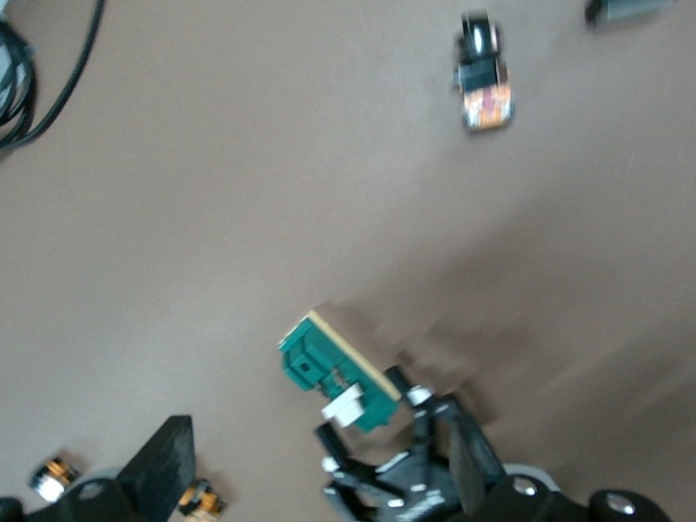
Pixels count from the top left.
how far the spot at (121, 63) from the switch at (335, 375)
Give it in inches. 13.4 inches
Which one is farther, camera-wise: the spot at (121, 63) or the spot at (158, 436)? the spot at (121, 63)
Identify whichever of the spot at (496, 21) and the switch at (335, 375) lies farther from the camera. the switch at (335, 375)
